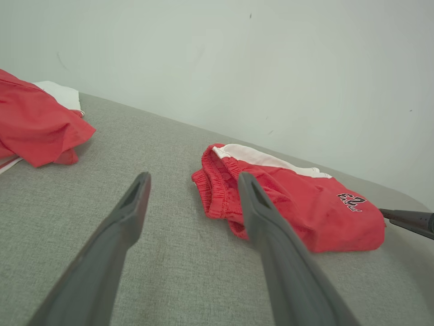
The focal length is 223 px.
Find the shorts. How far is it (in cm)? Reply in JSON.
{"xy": [193, 177], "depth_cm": 27.2}
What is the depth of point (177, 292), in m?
0.178
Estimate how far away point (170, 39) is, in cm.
50.3
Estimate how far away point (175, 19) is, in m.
0.483
